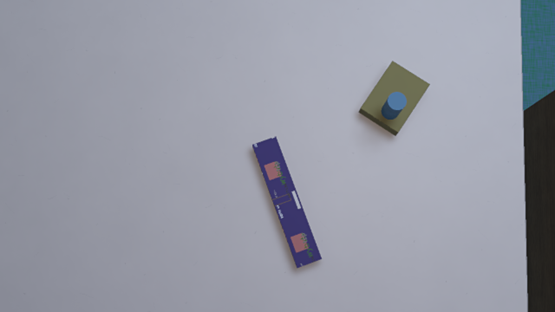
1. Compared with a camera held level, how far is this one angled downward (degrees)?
Approx. 79°
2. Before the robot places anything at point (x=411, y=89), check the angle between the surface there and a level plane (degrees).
Approx. 0°
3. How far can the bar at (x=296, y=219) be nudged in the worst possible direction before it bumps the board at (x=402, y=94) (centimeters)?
Approx. 11 centimetres
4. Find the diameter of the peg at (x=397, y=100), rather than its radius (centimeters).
Approx. 2 centimetres
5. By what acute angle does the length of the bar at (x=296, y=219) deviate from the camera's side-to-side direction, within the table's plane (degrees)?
Approx. 70°
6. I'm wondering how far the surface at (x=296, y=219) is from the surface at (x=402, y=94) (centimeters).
Approx. 20 centimetres
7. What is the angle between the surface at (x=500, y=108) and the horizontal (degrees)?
Approx. 0°
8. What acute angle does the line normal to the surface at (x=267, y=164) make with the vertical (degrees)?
Approx. 0°
